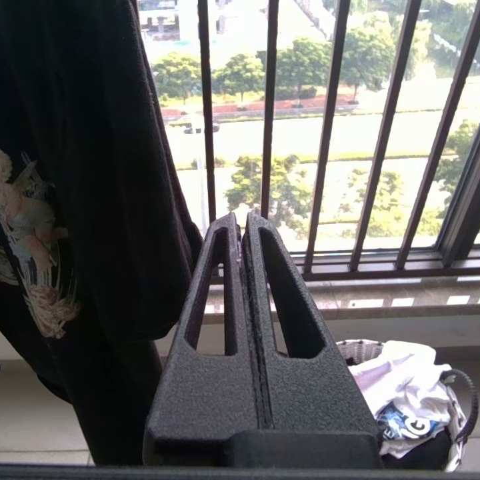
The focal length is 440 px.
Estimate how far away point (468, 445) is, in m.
1.140
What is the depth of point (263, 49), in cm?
83.1
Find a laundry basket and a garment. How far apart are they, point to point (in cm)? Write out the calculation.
Laundry basket: pixel (359, 351), depth ~ 101.1 cm
Garment: pixel (398, 379), depth ~ 91.4 cm
Offset across the image ~ 5.9 cm
Depth offset = 101.1 - 91.4 = 9.7 cm
Straight-line distance = sqrt(offset across the image**2 + depth offset**2) = sqrt(5.9**2 + 9.7**2) = 11.4 cm
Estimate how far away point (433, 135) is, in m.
0.965
